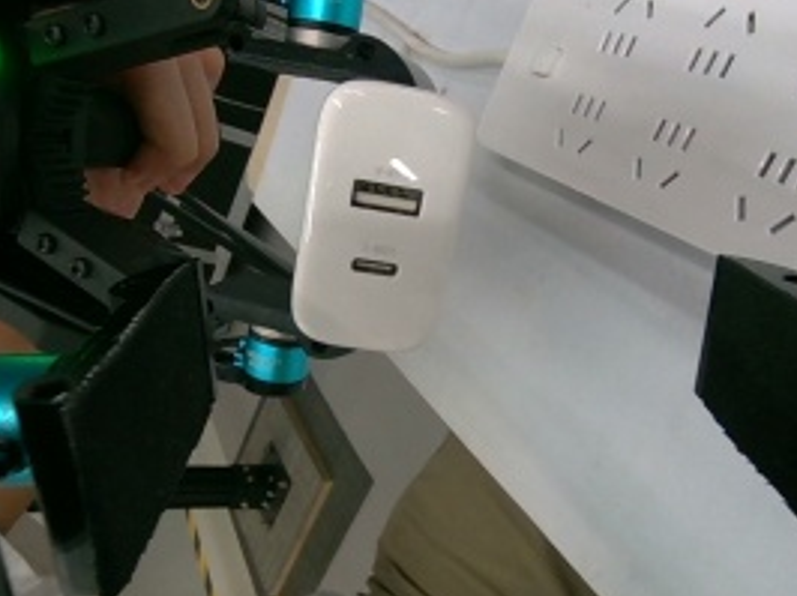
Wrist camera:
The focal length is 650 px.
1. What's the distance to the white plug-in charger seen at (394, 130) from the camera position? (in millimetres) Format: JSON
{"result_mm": 110}
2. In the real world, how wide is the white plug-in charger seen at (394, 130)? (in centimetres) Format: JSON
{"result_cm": 2.7}
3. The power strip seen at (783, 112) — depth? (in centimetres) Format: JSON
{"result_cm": 19.2}
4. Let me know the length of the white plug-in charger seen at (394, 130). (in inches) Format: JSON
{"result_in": 1.8}
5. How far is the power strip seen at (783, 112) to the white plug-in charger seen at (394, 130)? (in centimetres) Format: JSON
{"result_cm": 14.4}
